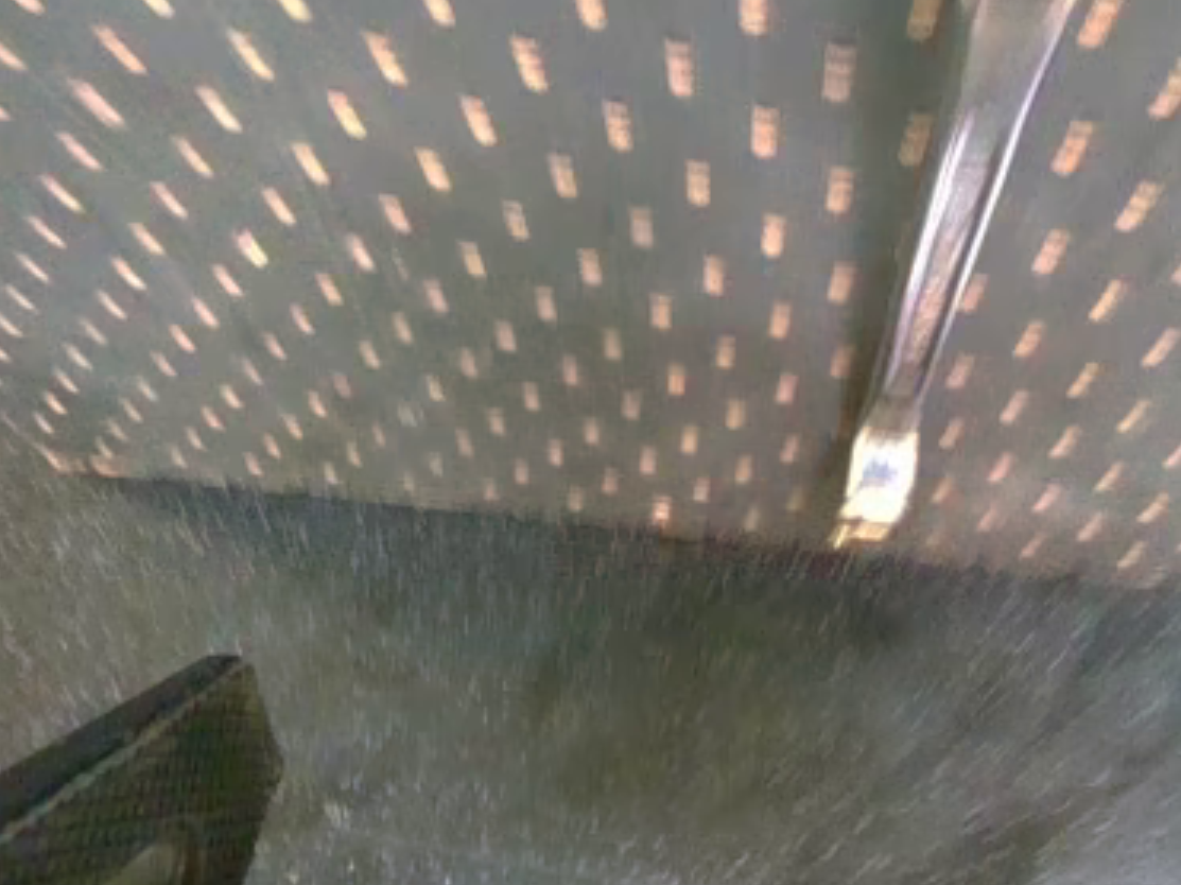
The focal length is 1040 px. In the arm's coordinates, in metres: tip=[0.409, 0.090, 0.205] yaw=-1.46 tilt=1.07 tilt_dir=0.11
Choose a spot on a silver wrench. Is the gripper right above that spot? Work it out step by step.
Silver wrench: pixel (959, 183)
Going straight down, the gripper lands: below the image
Gap right in the image ≈ 0.031 m
Gap up in the image ≈ 0.101 m
Image right, in the arm's axes = (cos(yaw), sin(yaw)) = (cos(-1.46), sin(-1.46)) = (0.111, -0.994)
Image up, in the arm's axes = (-sin(yaw), cos(yaw)) = (0.994, 0.111)
Move = gap right * image right + gap up * image up = 0.031 * (0.111, -0.994) + 0.101 * (0.994, 0.111) = (0.104, -0.020) m
Target = tip + move = (0.409, 0.090) + (0.104, -0.020) = (0.513, 0.070) m
Distance to move = sqrt(0.104^2 + (-0.020)^2) = 0.106 m
Lined up (within 0.02 m)? 0.106 >= 0.02, so no
